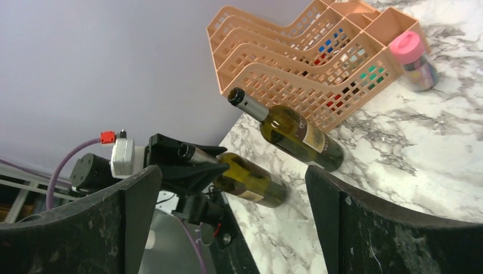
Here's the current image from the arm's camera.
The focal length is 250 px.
Image-frame direction for moving the bottle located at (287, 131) into line with the gripper: left or right?
(A) right (B) left
B
Relative to the bottle, which way is the pink-capped container located at (406, 47) in the photo: right or left?
(A) left (B) right
B
On screen, must the bottle move down or up to reach the pink-capped container located at (406, 47)?
(A) down (B) up
B
